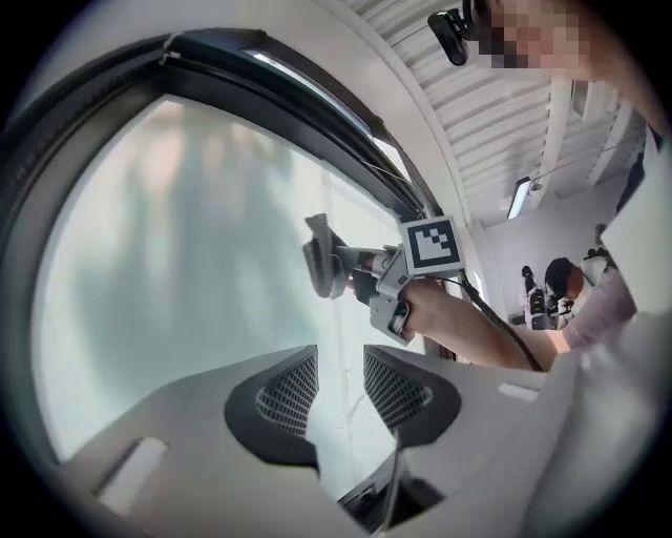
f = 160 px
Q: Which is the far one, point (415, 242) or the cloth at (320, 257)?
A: the cloth at (320, 257)
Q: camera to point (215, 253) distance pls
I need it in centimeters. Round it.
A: 16 cm
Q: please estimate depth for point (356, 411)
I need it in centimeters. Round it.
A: 23 cm
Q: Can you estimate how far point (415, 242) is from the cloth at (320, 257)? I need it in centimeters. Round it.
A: 14 cm
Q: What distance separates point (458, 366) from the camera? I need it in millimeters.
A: 64 mm
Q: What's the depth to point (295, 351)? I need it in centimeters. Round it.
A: 10 cm
